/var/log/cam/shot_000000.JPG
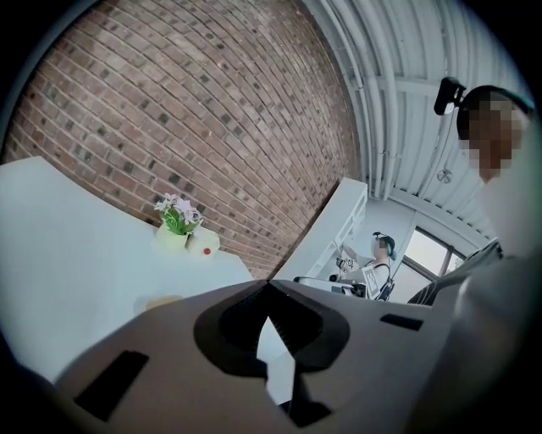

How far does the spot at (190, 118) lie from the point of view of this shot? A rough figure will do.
15 inches
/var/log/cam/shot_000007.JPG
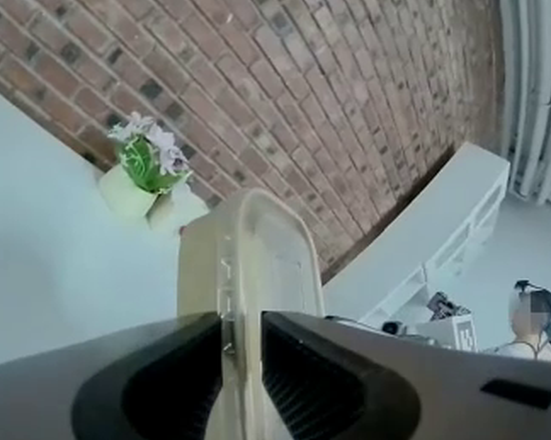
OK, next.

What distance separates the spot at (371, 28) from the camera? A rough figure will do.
25 inches
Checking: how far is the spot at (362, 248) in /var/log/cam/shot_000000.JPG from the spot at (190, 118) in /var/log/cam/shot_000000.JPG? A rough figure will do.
97 inches
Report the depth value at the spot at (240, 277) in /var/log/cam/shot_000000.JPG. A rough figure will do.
24 inches
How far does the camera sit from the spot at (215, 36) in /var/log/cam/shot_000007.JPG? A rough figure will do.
19 inches
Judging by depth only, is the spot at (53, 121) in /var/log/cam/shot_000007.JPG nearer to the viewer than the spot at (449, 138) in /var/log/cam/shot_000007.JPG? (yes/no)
yes
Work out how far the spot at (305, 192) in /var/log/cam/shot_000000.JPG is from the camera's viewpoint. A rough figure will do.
40 inches
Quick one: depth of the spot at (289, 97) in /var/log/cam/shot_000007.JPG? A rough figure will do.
26 inches
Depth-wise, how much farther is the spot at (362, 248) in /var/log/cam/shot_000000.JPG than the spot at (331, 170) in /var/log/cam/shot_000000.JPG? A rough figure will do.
26 inches
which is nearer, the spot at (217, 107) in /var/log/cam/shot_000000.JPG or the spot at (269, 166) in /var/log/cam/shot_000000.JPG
the spot at (217, 107) in /var/log/cam/shot_000000.JPG
